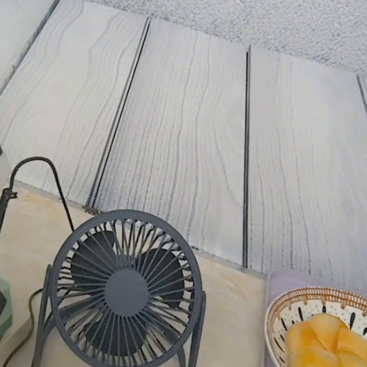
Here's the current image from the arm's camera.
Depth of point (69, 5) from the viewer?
65.2 centimeters.

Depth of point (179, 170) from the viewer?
61.7 centimeters.

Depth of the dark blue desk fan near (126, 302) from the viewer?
37.5 centimeters.

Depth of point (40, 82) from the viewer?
64.0 centimeters.

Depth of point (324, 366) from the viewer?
43.0 centimeters.

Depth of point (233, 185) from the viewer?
60.9 centimeters.

